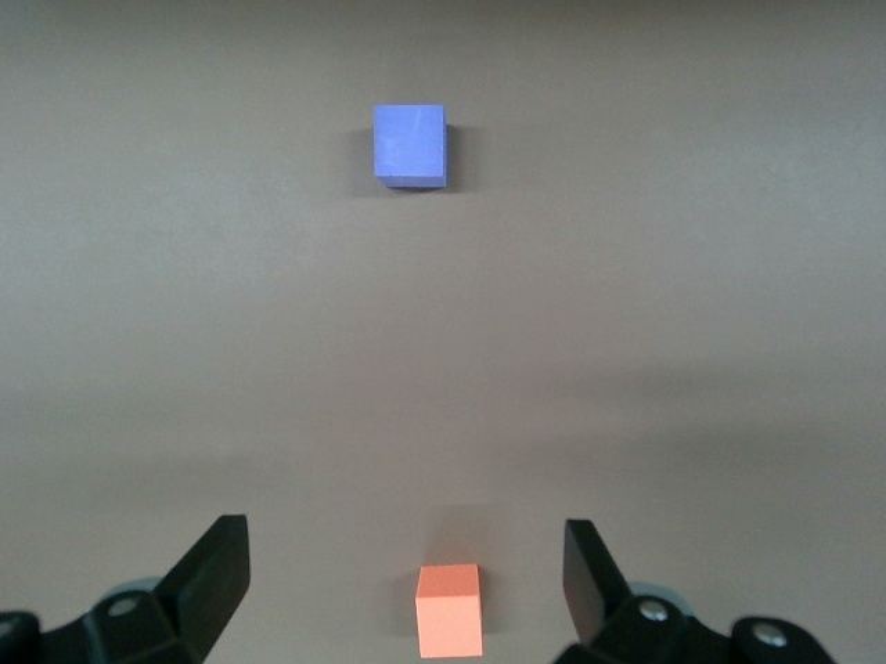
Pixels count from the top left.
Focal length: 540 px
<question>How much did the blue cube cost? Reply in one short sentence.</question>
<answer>I can't tell its price from the photo.</answer>
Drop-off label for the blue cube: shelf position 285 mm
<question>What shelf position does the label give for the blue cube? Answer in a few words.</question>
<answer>285 mm</answer>
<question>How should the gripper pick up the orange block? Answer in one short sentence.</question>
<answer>Center the jaws around it and close them gently on two opposite sides.</answer>
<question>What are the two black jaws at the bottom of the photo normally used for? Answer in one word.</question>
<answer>Gripping</answer>
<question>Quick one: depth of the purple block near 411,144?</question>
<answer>45.8 cm</answer>
